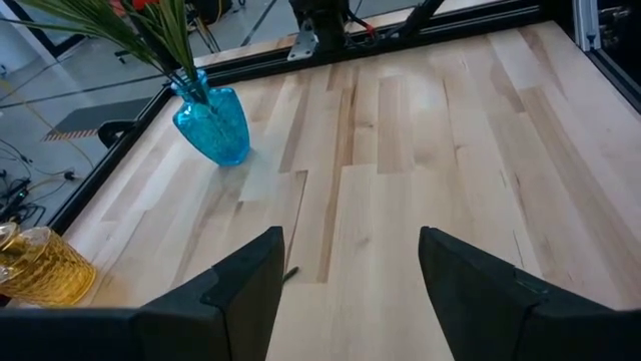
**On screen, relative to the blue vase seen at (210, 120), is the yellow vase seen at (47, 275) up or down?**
down

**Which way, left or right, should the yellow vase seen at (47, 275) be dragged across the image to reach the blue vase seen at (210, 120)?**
right

